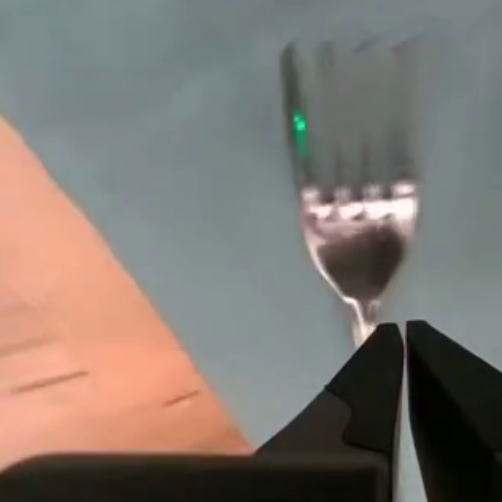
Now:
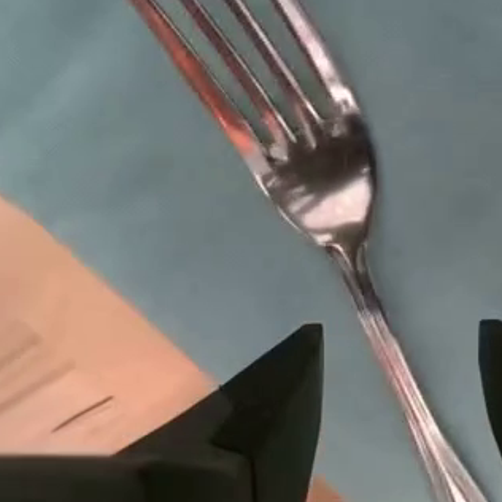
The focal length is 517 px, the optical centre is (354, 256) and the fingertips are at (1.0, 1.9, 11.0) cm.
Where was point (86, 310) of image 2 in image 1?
[91, 292]
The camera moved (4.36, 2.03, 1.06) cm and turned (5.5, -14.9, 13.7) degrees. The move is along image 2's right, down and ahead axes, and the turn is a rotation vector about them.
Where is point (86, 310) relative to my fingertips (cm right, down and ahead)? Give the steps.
In image 1: (91, 292)
Lens distortion: small
Corrected for the turn = (91, 292) rotated by (-5.5, 14.9, -13.7) degrees = (260, 379)
Parallax in x = 260 − 86 = 174 px
Pixels from centre = 260 − 354 = -94 px
Depth = (focal length × move right − pixels from centre × move ahead) / parallax = (517 × 4.36 − (-94) × 1.06) / 174 = (2254.12 − (-99.64)) / 174 = 2353.76 / 174 = 13.5 cm
Right of the camera = (x − centre x) × depth / focal length = (86 − 354) × 13.5 / 517 = -7.0 cm
Down from the camera = (y − centre y) × depth / focal length = (310 − 256) × 13.5 / 517 = 1.4 cm
Offset = (right, down, depth) − fingertips = (-7.0, 1.4, 13.5) − (1.0, 1.9, 11.0) = (-8.0, -0.5, 2.5) cm
Would the fingertips close on that exact spot? no
